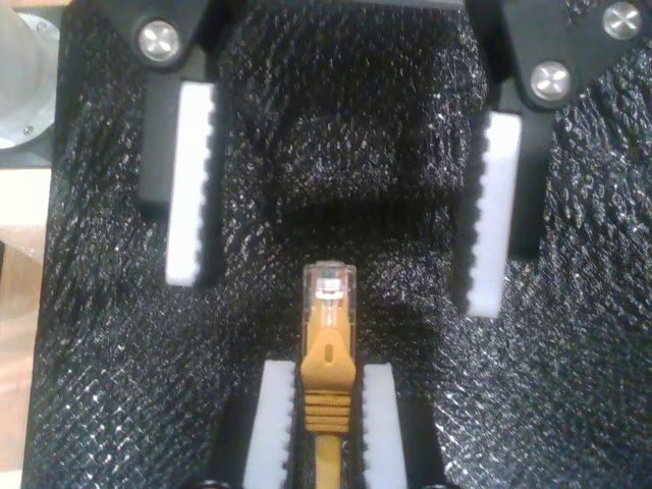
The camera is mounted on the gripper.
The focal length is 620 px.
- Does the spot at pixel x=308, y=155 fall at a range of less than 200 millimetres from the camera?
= nope
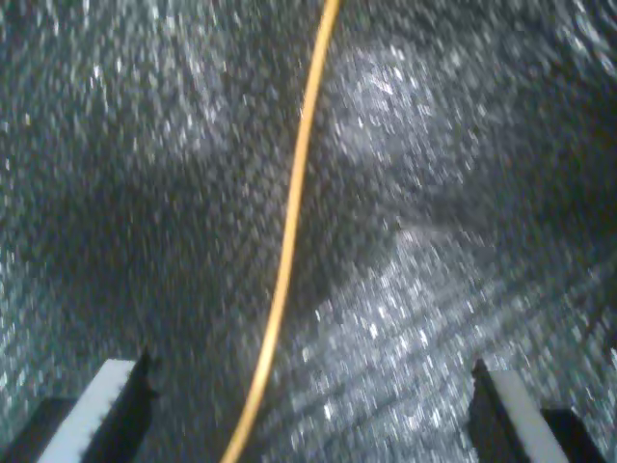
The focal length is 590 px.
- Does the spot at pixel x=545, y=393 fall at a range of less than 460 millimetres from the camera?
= yep
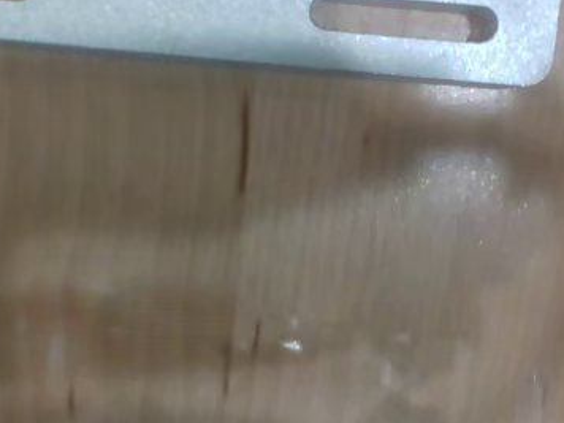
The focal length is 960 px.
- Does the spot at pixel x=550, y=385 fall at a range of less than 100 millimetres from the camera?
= nope
